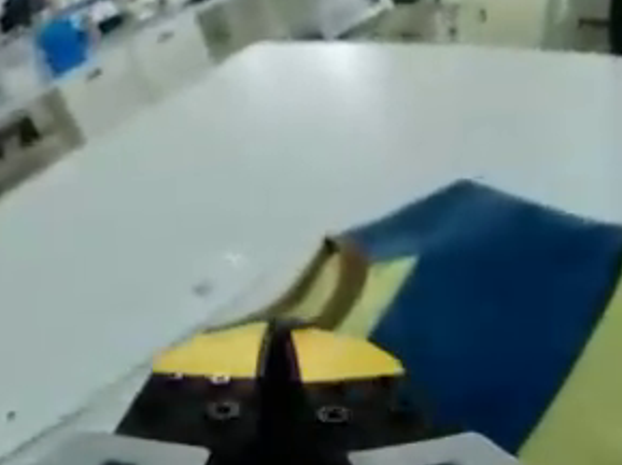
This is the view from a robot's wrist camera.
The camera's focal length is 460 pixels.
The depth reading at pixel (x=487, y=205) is 32.6 cm.
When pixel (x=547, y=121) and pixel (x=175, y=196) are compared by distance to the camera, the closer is pixel (x=547, y=121).
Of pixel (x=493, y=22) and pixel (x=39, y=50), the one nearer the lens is pixel (x=39, y=50).
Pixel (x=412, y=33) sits 296.7 cm from the camera.
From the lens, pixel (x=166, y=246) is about 42.9 cm away.
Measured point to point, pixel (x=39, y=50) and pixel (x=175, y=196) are 189.1 cm apart.
